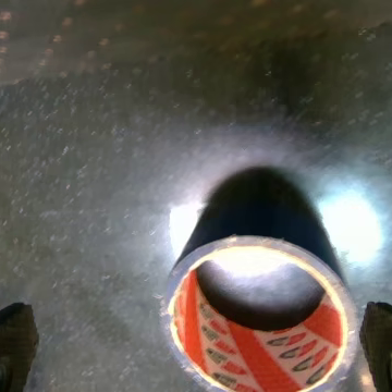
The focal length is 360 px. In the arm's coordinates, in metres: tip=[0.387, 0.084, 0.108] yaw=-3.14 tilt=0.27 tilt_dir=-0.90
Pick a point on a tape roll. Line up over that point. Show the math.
Tape roll: at (261, 316)
Going straight down, the gripper lands at: (234, 220)
Offset right in the image: about 0.011 m
Offset up in the image: about -0.072 m
Image right, in the arm's axes = (cos(yaw), sin(yaw)) = (cos(-3.14), sin(-3.14)) = (-1.000, -0.002)
Image up, in the arm's axes = (-sin(yaw), cos(yaw)) = (0.002, -1.000)
Move = offset right * image right + offset up * image up = 0.011 * (-1.000, -0.002) + (-0.072) * (0.002, -1.000) = (-0.011, 0.072) m
Goal = tip + move = (0.387, 0.084) + (-0.011, 0.072) = (0.376, 0.156) m
Length of the move = sqrt((-0.011)^2 + 0.072^2) = 0.073 m
Lined up to begin with (within 0.02 m)? 0.073 >= 0.02, so no
